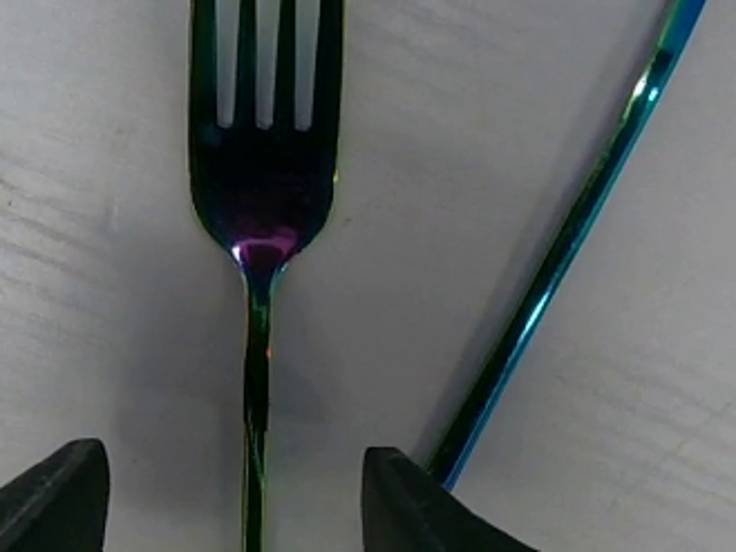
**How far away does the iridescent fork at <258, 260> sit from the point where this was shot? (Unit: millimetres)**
about 143mm

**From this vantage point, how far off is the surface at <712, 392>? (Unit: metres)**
about 0.163m

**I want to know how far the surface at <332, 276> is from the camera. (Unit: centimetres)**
about 14.8cm

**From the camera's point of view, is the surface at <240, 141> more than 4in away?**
yep

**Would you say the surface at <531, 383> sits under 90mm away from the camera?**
nope

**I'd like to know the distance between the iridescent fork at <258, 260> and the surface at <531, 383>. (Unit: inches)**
about 2.1in

